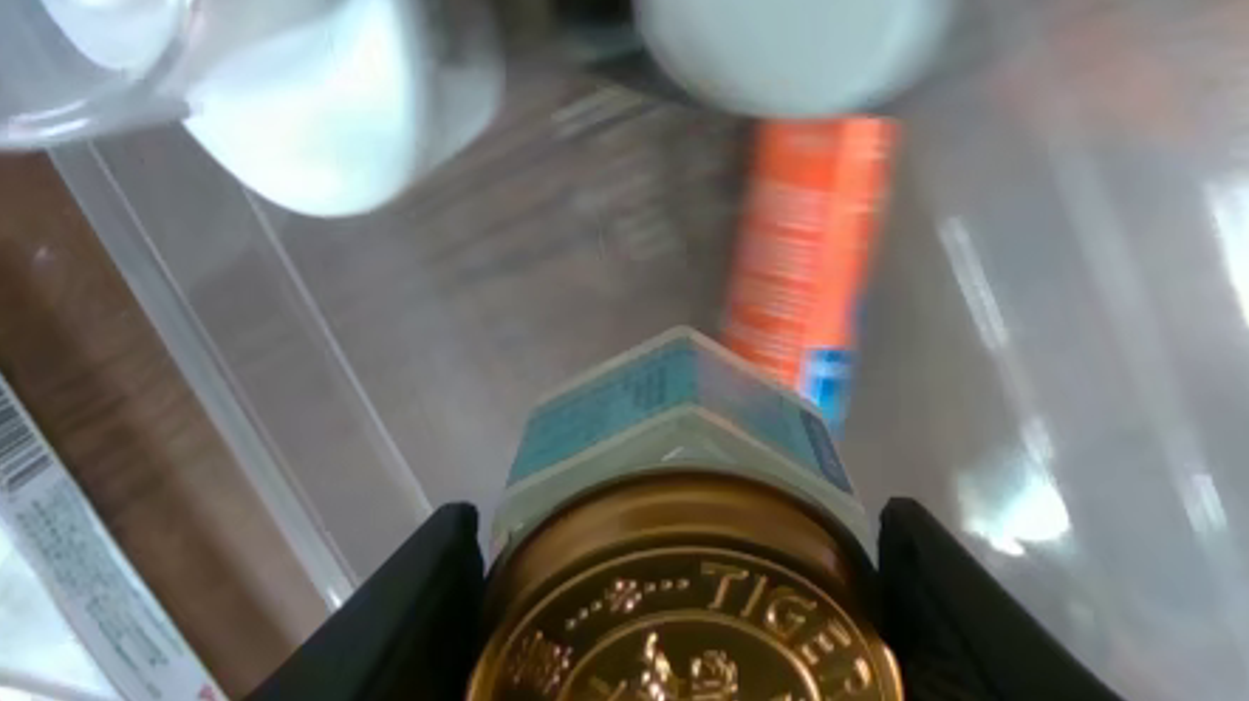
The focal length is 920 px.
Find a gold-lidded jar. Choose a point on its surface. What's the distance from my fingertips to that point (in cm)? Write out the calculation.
Where the fingertips would meet: at (681, 552), depth: about 9.5 cm
Gold-lidded jar: at (676, 597), depth: about 7.7 cm
Ahead = object depth - fingertip depth = 7.7 - 9.5 = -1.8 cm
Right of the fingertips: about 0.0 cm
Down from the fingertips: about -0.3 cm
Total distance = sqrt(ahead^2 + right^2 + down^2) = sqrt((-1.8)^2 + 0.0^2 + (-0.3)^2) = 1.8 cm
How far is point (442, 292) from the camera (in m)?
0.21
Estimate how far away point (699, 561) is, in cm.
7.7
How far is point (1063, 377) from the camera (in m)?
0.23
